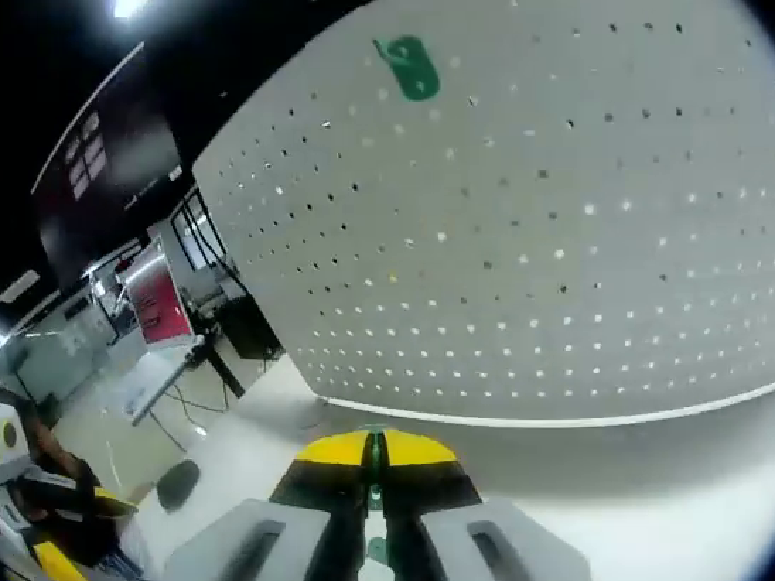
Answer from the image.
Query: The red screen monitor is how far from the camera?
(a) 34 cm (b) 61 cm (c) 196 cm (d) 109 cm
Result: b
